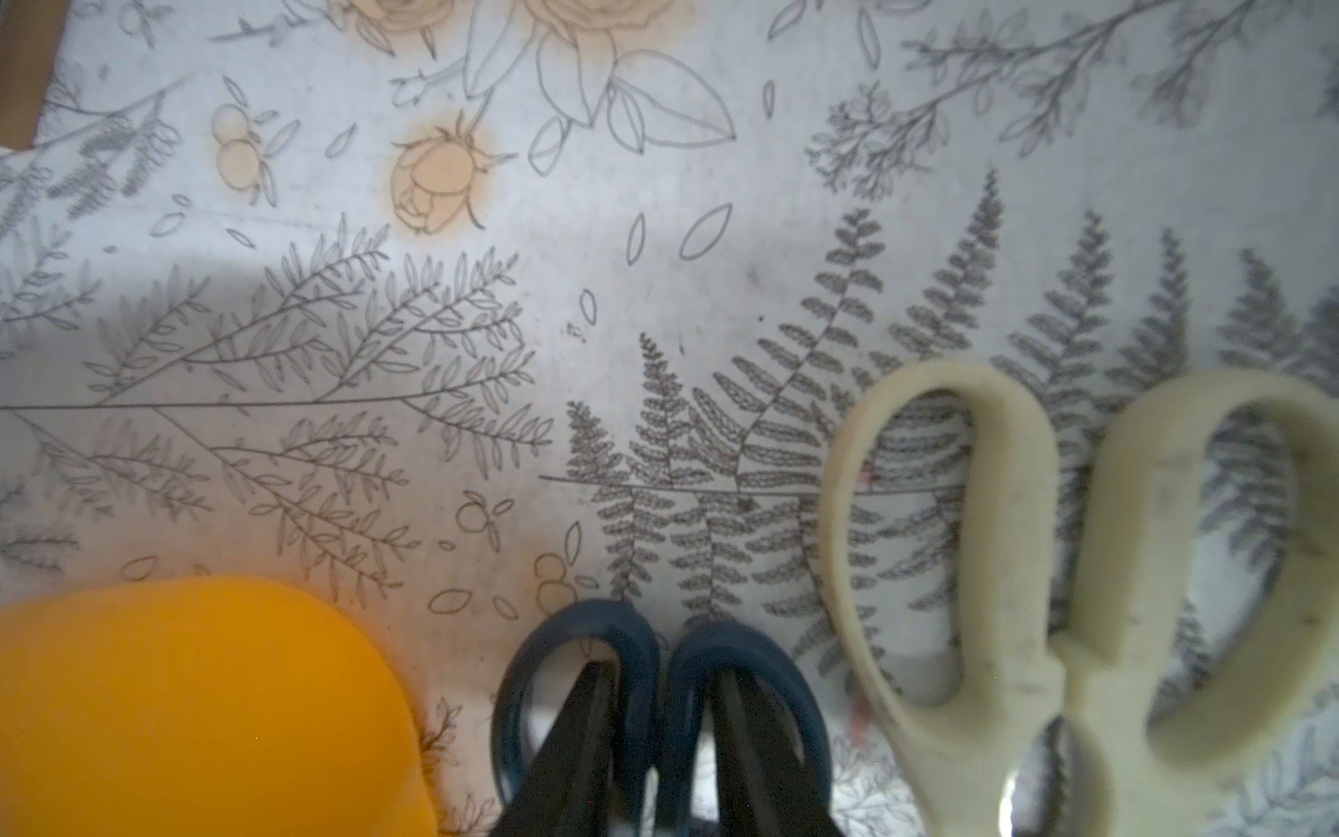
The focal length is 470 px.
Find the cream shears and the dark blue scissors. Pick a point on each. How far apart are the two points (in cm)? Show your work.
Cream shears: pixel (1006, 508), depth ~ 8.0 cm
Dark blue scissors: pixel (579, 616), depth ~ 9.4 cm
Difference in the image plane ~ 7.9 cm
Depth difference = 9.4 - 8.0 = 1.4 cm
Distance = sqrt(difference in the image plane**2 + depth difference**2) = sqrt(7.9**2 + 1.4**2) = 8.0 cm
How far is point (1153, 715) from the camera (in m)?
0.088
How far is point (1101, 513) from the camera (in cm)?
8.0
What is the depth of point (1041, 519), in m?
0.080
